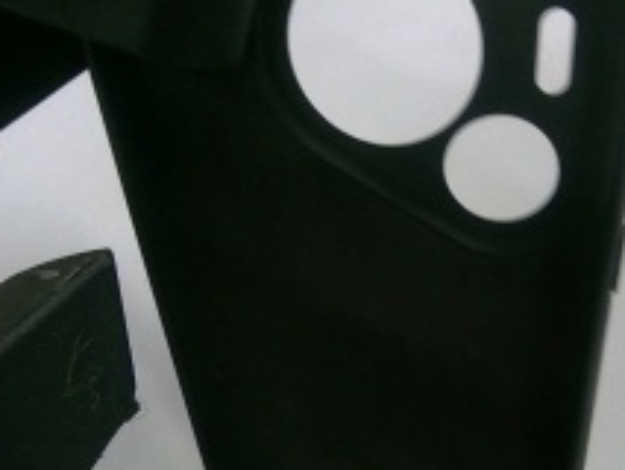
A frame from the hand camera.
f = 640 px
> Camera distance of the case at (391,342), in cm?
Depth: 11.1 centimetres.
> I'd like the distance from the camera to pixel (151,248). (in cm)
Roughly 11.5 centimetres.
